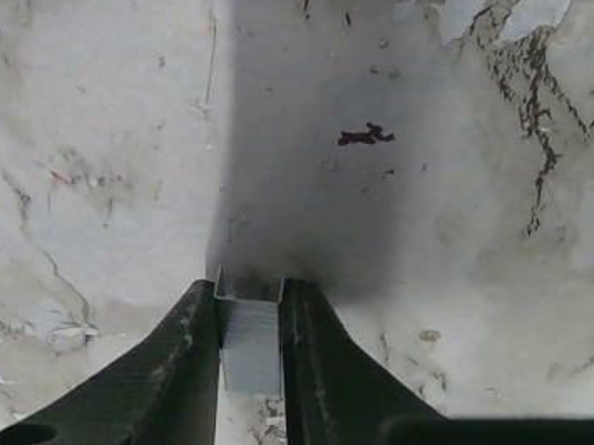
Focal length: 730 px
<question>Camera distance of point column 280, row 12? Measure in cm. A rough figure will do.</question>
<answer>11 centimeters or so.</answer>
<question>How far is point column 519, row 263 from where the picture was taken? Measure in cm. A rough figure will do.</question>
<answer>Looks like 14 centimeters.</answer>
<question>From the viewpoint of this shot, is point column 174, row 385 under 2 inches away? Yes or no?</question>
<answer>No.</answer>
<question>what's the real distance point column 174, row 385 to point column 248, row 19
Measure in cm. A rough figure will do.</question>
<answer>Roughly 5 centimeters.</answer>
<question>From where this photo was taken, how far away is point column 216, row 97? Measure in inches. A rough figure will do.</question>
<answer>Close to 5 inches.</answer>
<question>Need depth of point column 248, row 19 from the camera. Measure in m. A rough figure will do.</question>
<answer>0.11 meters.</answer>
